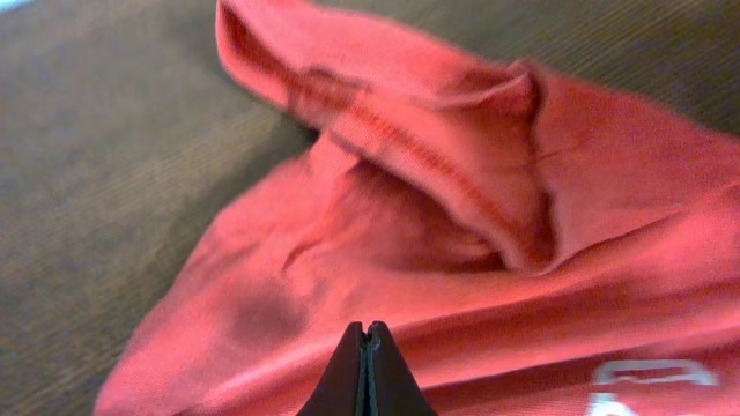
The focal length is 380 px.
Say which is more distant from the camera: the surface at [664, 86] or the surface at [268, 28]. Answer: the surface at [664, 86]
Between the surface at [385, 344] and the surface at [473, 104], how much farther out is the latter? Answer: about 8.0cm
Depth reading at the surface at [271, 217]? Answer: about 14.3cm
